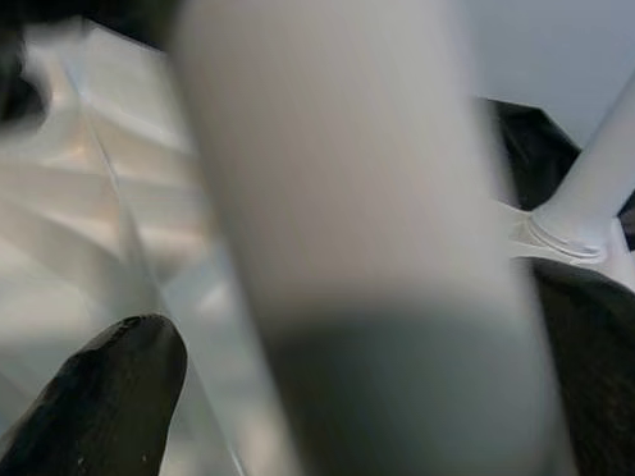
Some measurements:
Compute the norm of the vector from the spot at (451, 456) to the leg at pixel (385, 282). (in millimetres) Just the number. 23
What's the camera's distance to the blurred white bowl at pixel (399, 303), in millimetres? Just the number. not in frame
depth from camera for the spot at (24, 425)
(in millimetres) Just the number. 62
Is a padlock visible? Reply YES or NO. NO
